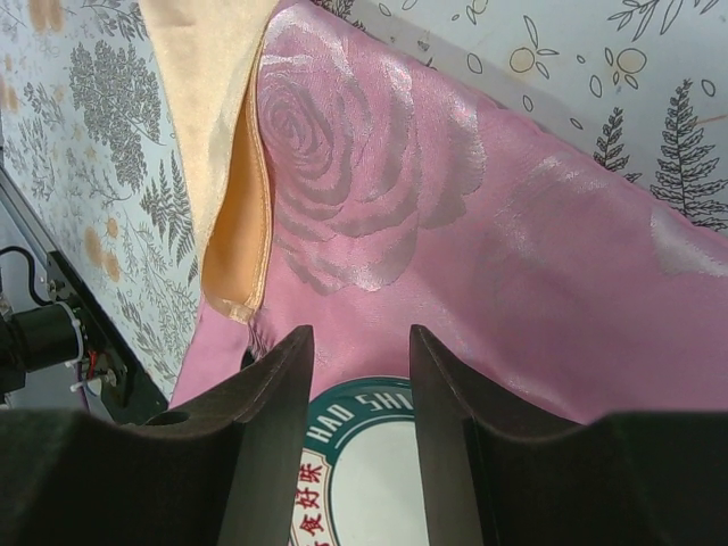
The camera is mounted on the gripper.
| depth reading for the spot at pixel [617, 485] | 3.3 centimeters. |
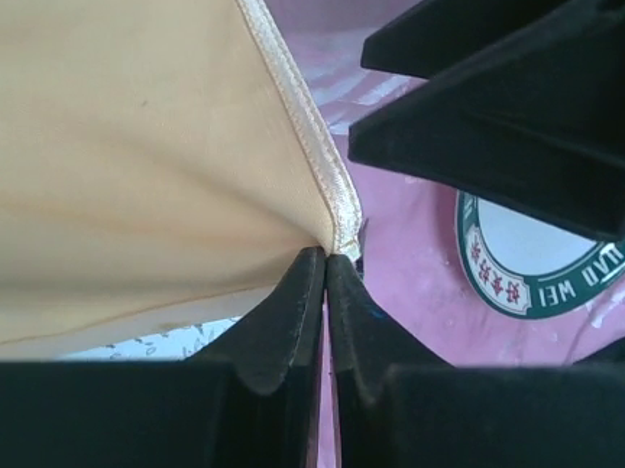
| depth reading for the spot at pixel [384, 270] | 32.8 centimeters. |
